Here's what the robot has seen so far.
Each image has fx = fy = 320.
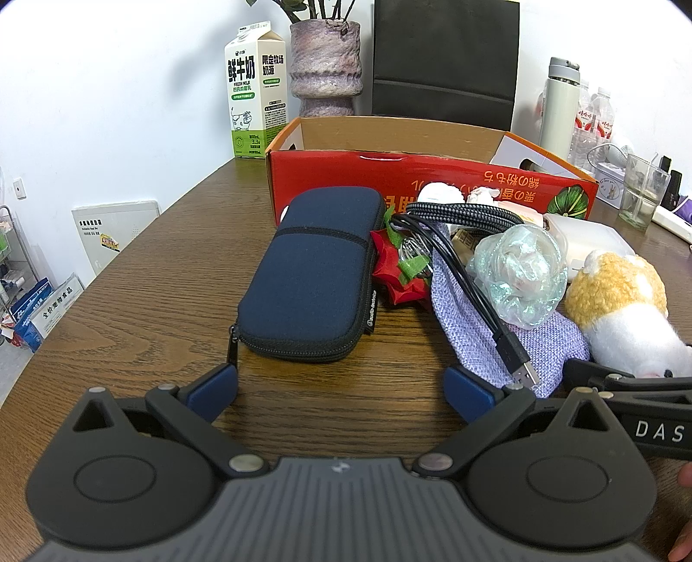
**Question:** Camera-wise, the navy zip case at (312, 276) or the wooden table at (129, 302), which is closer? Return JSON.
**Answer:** {"result": "navy zip case"}

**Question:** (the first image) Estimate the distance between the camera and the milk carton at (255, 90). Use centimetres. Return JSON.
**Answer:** {"result_cm": 40.7}

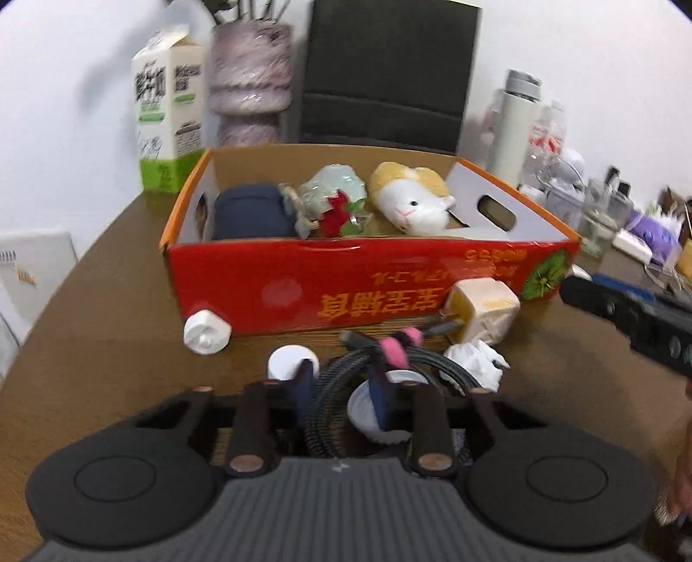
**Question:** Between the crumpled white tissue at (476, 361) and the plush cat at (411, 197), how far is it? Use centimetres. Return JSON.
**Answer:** {"result_cm": 18.8}

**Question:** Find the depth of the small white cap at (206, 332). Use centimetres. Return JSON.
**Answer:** {"result_cm": 17.5}

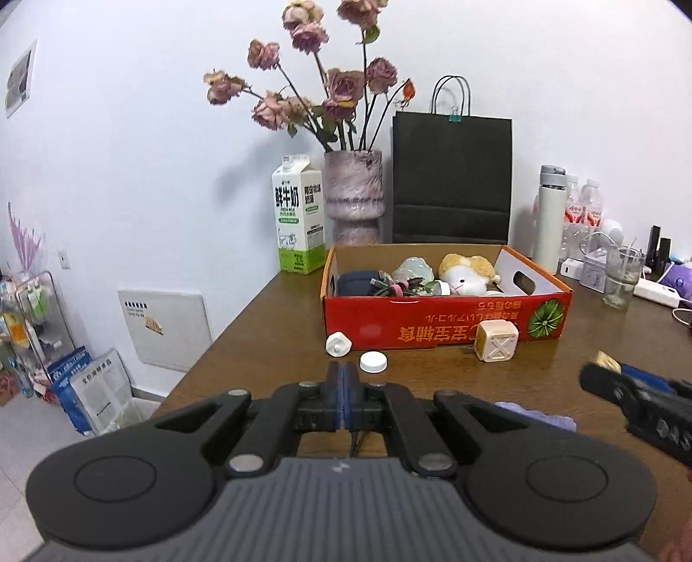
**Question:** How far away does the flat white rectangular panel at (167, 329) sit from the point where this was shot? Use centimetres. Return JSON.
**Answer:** {"result_cm": 102.3}

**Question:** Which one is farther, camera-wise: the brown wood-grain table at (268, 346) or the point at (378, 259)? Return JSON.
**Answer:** {"result": "point at (378, 259)"}

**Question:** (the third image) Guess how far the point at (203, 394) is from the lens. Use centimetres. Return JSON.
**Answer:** {"result_cm": 30.8}

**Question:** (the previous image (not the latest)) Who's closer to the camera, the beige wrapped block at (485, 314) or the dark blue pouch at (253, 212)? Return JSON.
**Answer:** {"result": "beige wrapped block"}

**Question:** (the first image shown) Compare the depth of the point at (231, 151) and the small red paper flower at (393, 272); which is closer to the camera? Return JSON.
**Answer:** {"result": "small red paper flower at (393, 272)"}

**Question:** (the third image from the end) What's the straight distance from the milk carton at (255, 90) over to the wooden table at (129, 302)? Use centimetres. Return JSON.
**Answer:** {"result_cm": 37.2}

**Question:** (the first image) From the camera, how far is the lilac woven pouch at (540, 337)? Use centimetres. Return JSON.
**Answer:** {"result_cm": 16.0}

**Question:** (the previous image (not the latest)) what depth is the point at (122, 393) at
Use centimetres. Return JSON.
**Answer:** {"result_cm": 15.2}

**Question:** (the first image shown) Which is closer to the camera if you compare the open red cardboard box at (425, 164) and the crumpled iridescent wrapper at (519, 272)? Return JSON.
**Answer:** {"result": "crumpled iridescent wrapper"}

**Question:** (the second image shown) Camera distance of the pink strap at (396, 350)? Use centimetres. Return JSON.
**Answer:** {"result_cm": 15.4}

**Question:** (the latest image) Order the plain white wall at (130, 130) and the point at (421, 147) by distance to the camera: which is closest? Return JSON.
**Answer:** {"result": "point at (421, 147)"}

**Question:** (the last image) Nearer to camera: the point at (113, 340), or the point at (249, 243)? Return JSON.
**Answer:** {"result": "point at (249, 243)"}

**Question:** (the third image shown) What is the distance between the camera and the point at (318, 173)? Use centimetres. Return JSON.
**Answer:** {"result_cm": 59.9}

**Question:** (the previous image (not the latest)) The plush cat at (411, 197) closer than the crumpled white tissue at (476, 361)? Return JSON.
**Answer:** {"result": false}

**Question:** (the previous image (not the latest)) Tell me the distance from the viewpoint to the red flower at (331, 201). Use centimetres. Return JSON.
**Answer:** {"result_cm": 25.7}

